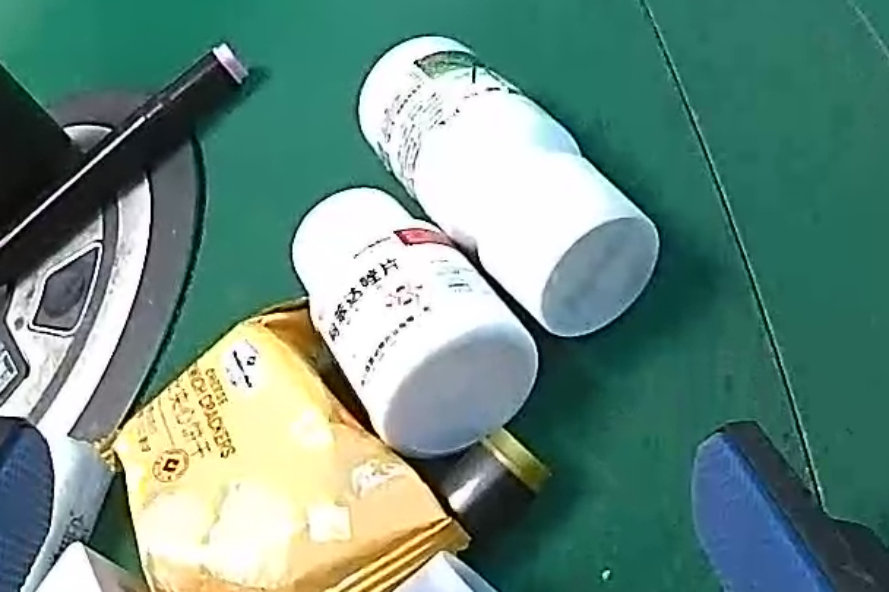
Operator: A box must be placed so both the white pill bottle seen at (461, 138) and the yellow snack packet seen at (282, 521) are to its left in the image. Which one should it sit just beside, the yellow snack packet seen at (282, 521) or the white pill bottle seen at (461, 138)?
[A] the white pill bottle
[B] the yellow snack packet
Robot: A
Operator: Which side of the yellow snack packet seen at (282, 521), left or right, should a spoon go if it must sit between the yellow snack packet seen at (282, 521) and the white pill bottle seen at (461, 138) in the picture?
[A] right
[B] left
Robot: A
